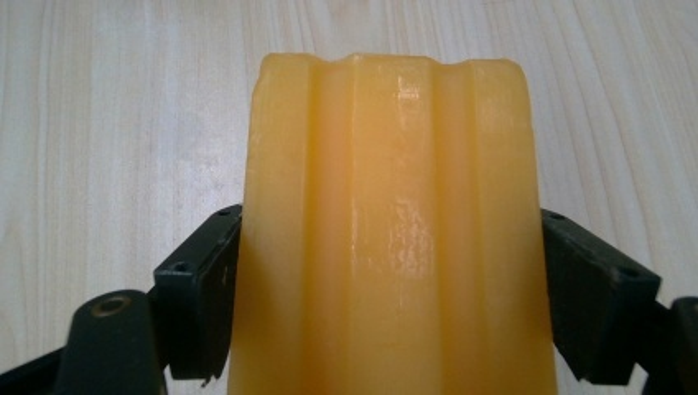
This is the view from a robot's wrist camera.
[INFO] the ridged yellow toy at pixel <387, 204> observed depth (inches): 2.8
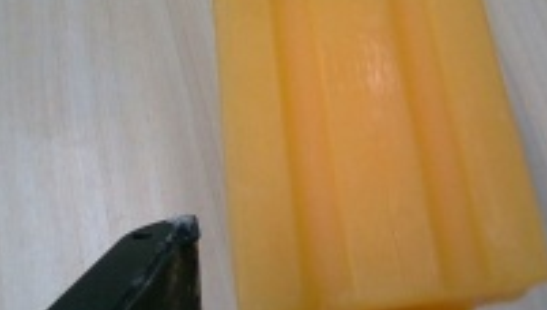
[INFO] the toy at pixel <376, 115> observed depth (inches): 5.6
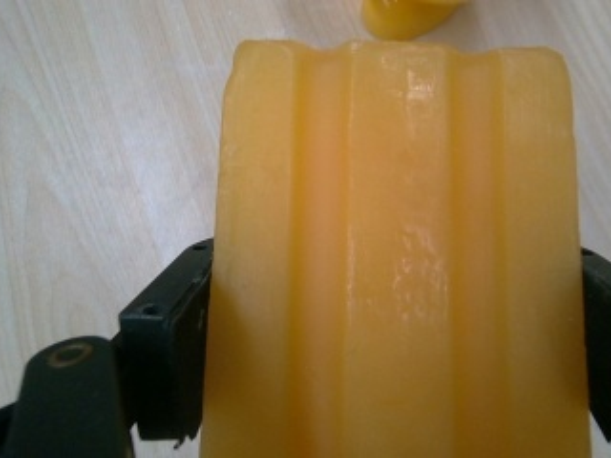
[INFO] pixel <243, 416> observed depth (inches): 2.9
